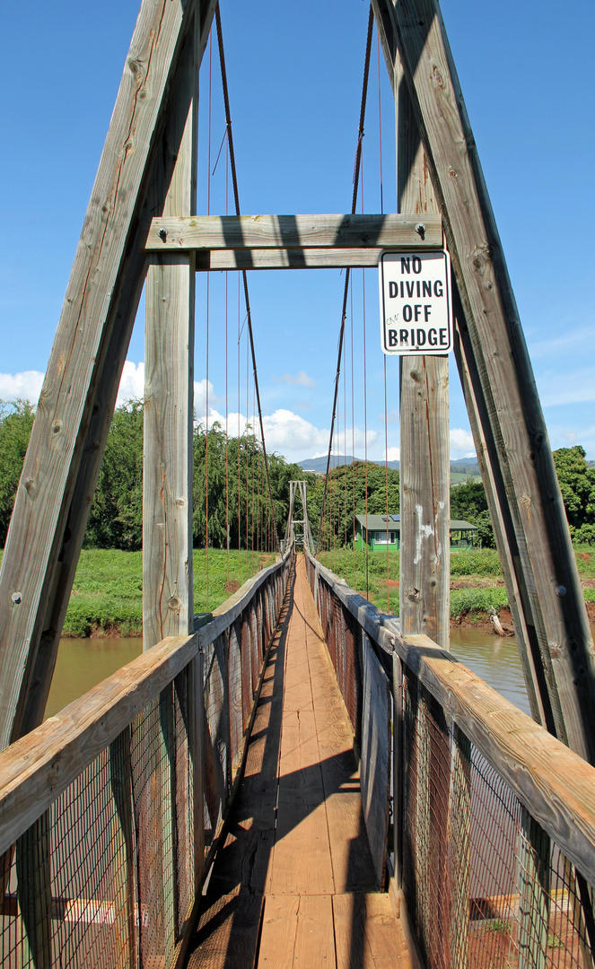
The distance from the camera to the sign text no diving off bridge near (415, 302) is 3.56 m.
The distance from the camera to the wooden plank near (171, 383) is 3.61 m.
The distance from the camera to the point at (406, 294) is 3.58 m.
The distance from the camera to the point at (433, 582) is 3.60 m.
The distance from the camera to the point at (415, 456) is 3.63 m.
The distance from the camera to the point at (170, 149) is 3.64 m.
The Euclidean distance from the wooden plank near (171, 383) to the sign text no diving off bridge near (415, 302) measures 1.14 m.
The Euclidean distance from the point at (170, 149) to the point at (433, 582) measures 2.28 m.
